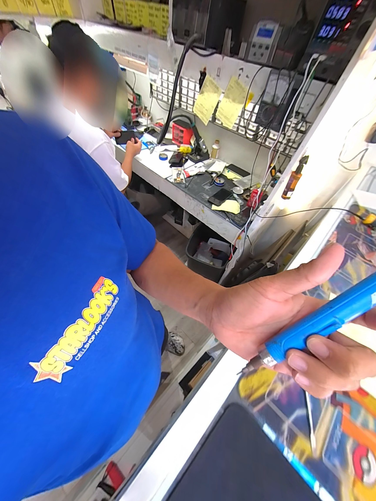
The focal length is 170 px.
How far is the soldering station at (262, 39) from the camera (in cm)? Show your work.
Endpoints: (270, 20), (257, 63)
True size ≈ 15.2 cm
Apparent size = √((270 - 257)² + (63 - 20)²) = 45 px
Depth = focal length · true size / apparent size = 170 · 15.2 / 45 = 57.4 cm
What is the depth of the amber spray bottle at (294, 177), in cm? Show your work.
Endpoints: (306, 155), (284, 199)
True size ≈ 19.1 cm
Apparent size = √((306 - 284)² + (199 - 155)²) = 49 px
Depth = focal length · true size / apparent size = 170 · 19.1 / 49 = 66.3 cm
